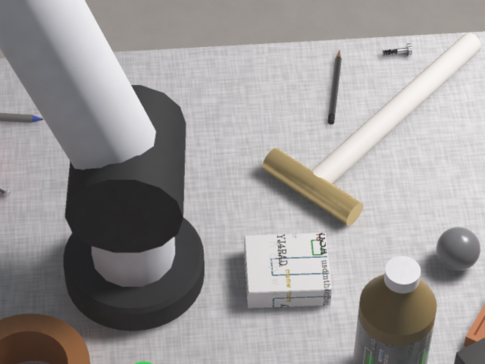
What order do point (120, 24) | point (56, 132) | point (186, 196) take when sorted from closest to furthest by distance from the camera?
point (56, 132)
point (186, 196)
point (120, 24)

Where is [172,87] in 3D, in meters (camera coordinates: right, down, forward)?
(-0.076, -0.102, 1.659)

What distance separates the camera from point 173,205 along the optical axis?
4.347 feet

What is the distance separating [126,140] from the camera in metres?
1.30

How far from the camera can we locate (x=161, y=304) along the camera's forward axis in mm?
1431

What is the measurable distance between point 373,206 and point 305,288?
145mm

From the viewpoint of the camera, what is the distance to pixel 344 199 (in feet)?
5.00

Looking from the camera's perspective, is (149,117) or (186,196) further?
(186,196)

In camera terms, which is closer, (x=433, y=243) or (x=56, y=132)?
(x=56, y=132)

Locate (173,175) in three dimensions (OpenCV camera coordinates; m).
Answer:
(-0.060, -0.006, 1.333)

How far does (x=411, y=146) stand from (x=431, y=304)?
31.1 centimetres

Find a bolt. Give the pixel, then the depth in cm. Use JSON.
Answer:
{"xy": [399, 51], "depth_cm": 168.5}

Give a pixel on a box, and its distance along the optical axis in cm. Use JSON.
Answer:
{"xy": [287, 270], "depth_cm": 146.8}

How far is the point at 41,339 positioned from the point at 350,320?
29.3 cm

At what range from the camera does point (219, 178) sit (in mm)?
1576

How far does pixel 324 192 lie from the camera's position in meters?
1.53

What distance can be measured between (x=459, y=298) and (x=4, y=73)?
554 millimetres

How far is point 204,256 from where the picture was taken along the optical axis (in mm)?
1471

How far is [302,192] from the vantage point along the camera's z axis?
1.55 m
